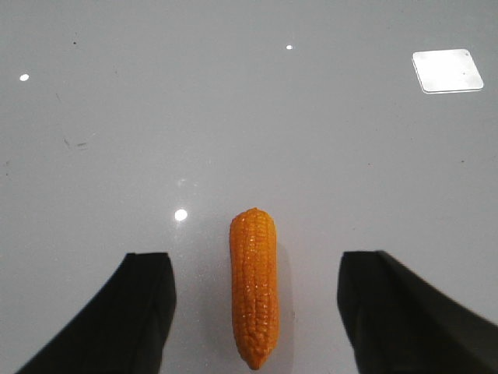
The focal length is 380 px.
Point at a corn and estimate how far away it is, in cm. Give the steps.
Position in the image: (253, 233)
Edges: (232, 289), (277, 288)
Size in pixels = √((277 - 232)² + (289 - 288)²) = 45 px
Actual size ≈ 3.8 cm
Distance = focal length · actual size / size in pixels = 380 · 3.8 / 45 = 32.1 cm
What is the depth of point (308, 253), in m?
0.377
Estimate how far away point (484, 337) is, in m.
0.072
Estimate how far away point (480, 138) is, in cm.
43.6
